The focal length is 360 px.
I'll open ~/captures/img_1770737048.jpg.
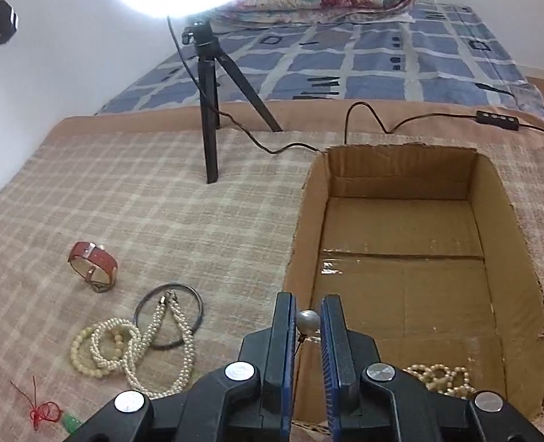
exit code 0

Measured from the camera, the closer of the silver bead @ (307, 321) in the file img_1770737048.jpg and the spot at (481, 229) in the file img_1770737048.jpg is the silver bead @ (307, 321) in the file img_1770737048.jpg.
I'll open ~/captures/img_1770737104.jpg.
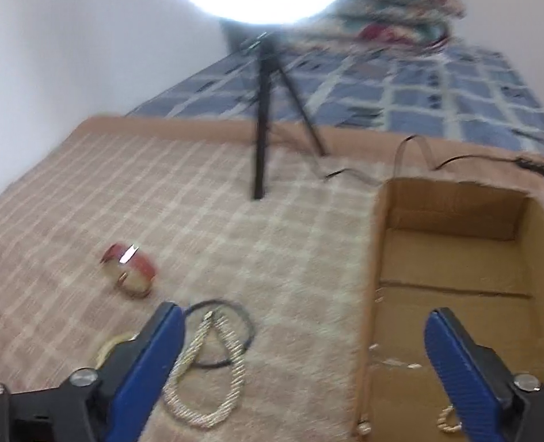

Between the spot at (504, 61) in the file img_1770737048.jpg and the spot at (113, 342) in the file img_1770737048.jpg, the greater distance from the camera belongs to the spot at (504, 61) in the file img_1770737048.jpg.
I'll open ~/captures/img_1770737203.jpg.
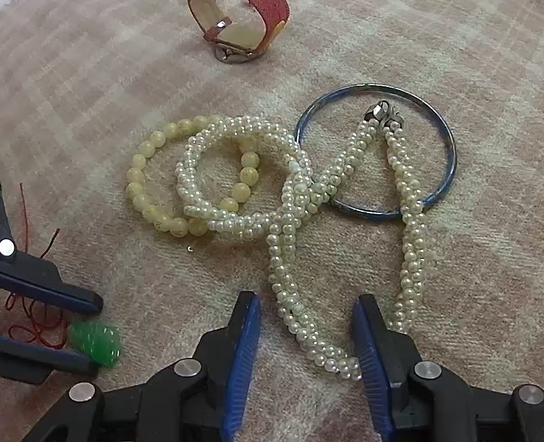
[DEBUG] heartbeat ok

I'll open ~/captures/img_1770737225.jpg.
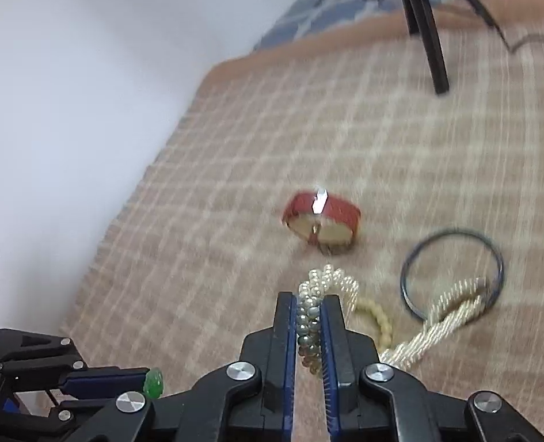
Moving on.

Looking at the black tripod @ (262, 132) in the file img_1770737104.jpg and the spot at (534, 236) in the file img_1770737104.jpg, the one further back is the black tripod @ (262, 132) in the file img_1770737104.jpg.
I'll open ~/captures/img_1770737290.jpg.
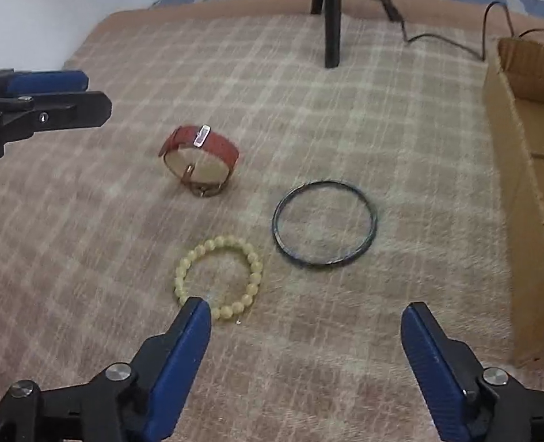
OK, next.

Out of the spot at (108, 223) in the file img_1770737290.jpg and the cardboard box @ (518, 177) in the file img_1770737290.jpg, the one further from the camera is the spot at (108, 223) in the file img_1770737290.jpg.
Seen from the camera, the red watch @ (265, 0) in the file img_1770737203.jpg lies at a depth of 14 centimeters.
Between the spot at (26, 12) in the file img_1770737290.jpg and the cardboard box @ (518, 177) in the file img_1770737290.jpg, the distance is 70 centimeters.
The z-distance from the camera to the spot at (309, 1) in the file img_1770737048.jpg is 96 centimeters.
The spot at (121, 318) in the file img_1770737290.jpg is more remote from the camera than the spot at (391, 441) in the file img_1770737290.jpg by 8 centimeters.
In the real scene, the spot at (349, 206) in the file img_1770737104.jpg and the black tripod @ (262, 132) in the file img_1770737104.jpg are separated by 14 centimeters, point to point.
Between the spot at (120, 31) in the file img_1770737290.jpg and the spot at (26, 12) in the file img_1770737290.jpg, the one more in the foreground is the spot at (26, 12) in the file img_1770737290.jpg.
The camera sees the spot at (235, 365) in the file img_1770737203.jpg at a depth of 8 centimeters.
